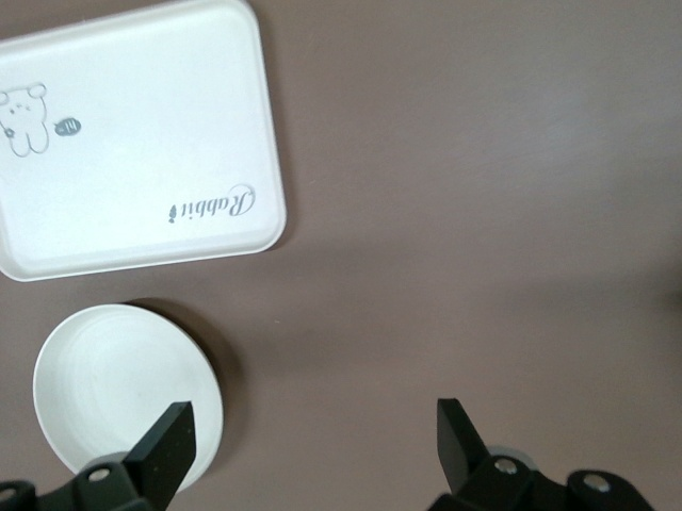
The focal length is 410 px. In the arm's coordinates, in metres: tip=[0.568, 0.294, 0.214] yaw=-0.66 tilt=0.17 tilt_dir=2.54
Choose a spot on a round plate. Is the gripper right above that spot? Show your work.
Round plate: pixel (117, 399)
Spot straight below the gripper: (368, 293)
Gap right in the image ~ -0.261 m
Gap up in the image ~ -0.118 m
Image right, in the arm's axes = (cos(yaw), sin(yaw)) = (cos(-0.66), sin(-0.66)) = (0.790, -0.613)
Image up, in the arm's axes = (-sin(yaw), cos(yaw)) = (0.613, 0.790)
Move = gap right * image right + gap up * image up = -0.261 * (0.790, -0.613) + (-0.118) * (0.613, 0.790) = (-0.279, 0.067) m
Goal = tip + move = (0.568, 0.294) + (-0.279, 0.067) = (0.289, 0.361) m
Distance to move = sqrt((-0.279)**2 + 0.067**2) = 0.287 m
Lined up (within 0.02 m)? 0.287 >= 0.02, so no
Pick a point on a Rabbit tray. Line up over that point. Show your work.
Rabbit tray: pixel (128, 138)
Spot straight below the gripper: (368, 293)
Gap right in the image ~ -0.221 m
Gap up in the image ~ 0.143 m
Image right, in the arm's axes = (cos(yaw), sin(yaw)) = (cos(-0.66), sin(-0.66)) = (0.790, -0.613)
Image up, in the arm's axes = (-sin(yaw), cos(yaw)) = (0.613, 0.790)
Move = gap right * image right + gap up * image up = -0.221 * (0.790, -0.613) + 0.143 * (0.613, 0.790) = (-0.087, 0.248) m
Goal = tip + move = (0.568, 0.294) + (-0.087, 0.248) = (0.481, 0.542) m
Distance to move = sqrt((-0.087)**2 + 0.248**2) = 0.263 m
Already lined up (within 0.02 m)? 0.263 >= 0.02, so no
